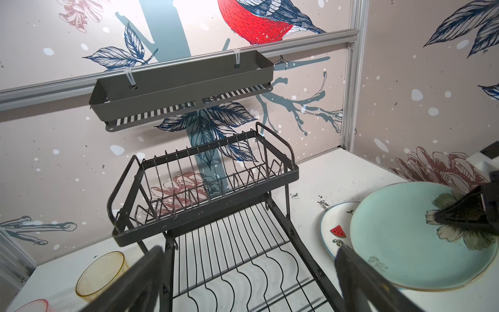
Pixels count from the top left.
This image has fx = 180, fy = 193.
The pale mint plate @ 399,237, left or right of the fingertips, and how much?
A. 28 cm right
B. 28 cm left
A
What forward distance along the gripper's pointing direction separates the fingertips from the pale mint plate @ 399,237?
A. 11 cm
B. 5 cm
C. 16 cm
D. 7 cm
C
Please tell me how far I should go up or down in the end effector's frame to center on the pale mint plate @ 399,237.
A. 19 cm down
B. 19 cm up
A
